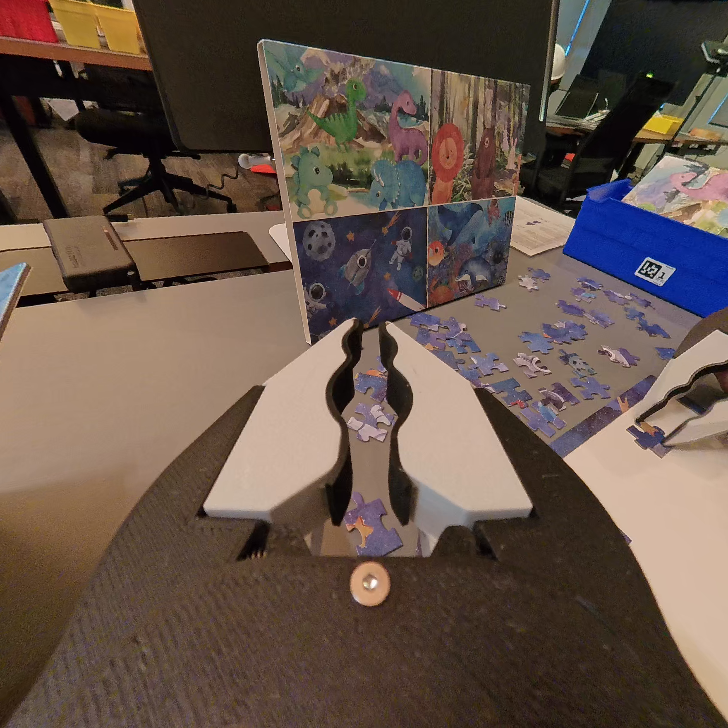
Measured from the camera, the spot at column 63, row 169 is 2.202 m away.
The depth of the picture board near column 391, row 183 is 0.300 m.
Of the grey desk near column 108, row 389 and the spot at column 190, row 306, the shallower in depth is the grey desk near column 108, row 389.
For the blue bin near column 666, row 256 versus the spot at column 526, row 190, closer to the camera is the blue bin near column 666, row 256.
